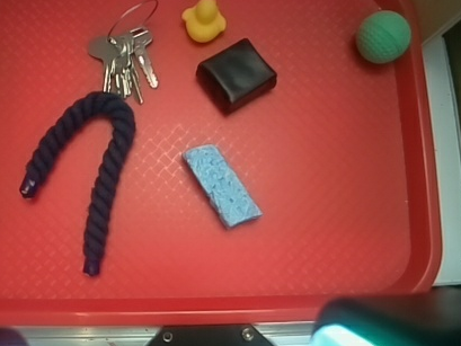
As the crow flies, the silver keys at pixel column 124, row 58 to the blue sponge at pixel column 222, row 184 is 13.3 cm.
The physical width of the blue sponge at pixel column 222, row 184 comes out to 2.8 cm.
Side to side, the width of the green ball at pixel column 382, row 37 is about 4.2 cm.
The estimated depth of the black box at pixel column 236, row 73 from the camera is 28.4 cm.
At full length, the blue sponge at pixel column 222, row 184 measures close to 6.7 cm.
